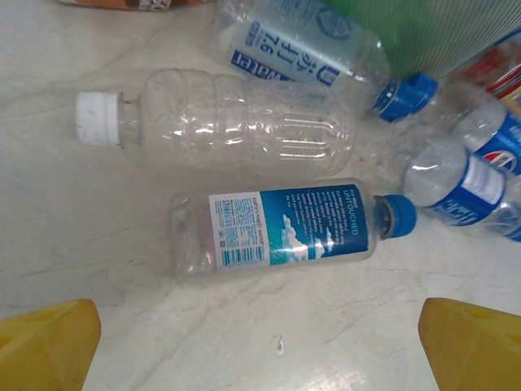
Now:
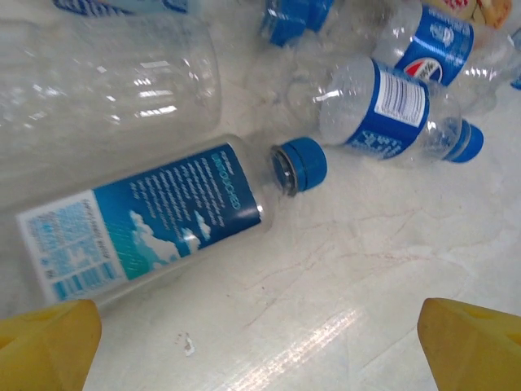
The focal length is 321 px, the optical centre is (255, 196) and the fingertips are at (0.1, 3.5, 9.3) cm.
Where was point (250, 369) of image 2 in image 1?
[325, 380]
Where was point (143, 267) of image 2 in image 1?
[282, 258]
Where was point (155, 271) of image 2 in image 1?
[287, 265]
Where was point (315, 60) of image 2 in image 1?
[423, 138]
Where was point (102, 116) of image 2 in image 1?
[272, 150]
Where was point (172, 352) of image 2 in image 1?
[267, 349]
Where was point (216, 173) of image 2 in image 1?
[345, 204]
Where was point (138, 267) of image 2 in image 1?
[280, 257]
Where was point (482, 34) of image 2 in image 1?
out of view
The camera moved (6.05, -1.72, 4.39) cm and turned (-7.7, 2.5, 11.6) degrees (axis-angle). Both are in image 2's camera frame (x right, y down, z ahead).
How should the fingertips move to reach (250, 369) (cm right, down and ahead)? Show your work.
Same point in image 1: (325, 380)
Lens distortion: small
Without the rotation = (325, 380) rotated by (7.7, -2.5, -11.6) degrees = (336, 310)
Parallax in x = 336 - 250 = 86 px
Pixels from centre = 336 - 255 = 81 px
Depth = (focal length * move right - pixels from centre * move ahead) / parallax = (321 * 6.05 - 81 * 4.39) / 86 = (1942.05 - 355.59) / 86 = 1586.46 / 86 = 18.4 cm
Right of the camera = (x - centre x) * depth / focal length = (250 - 255) * 18.4 / 321 = -0.3 cm
Down from the camera = (y - centre y) * depth / focal length = (369 - 196) * 18.4 / 321 = 9.9 cm
From the fingertips = (right, down, depth) - fingertips = (-0.3, 9.9, 18.4) - (0.1, 3.5, 9.3) = (-0.4, 6.4, 9.1) cm
Between the fingers? no
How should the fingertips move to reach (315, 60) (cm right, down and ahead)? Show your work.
Same point in image 1: (423, 138)
Lens distortion: small
Without the rotation = (423, 138) rotated by (7.7, -2.5, -11.6) degrees = (392, 62)
Parallax in x = 392 - 315 = 77 px
Pixels from centre = 392 - 255 = 137 px
Depth = (focal length * move right - pixels from centre * move ahead) / parallax = (321 * 6.05 - 137 * 4.39) / 77 = (1942.05 - 601.43) / 77 = 1340.62 / 77 = 17.4 cm
Right of the camera = (x - centre x) * depth / focal length = (315 - 255) * 17.4 / 321 = 3.3 cm
Down from the camera = (y - centre y) * depth / focal length = (60 - 196) * 17.4 / 321 = -7.4 cm
From the fingertips = (right, down, depth) - fingertips = (3.3, -7.4, 17.4) - (0.1, 3.5, 9.3) = (3.2, -10.9, 8.1) cm
Between the fingers? no
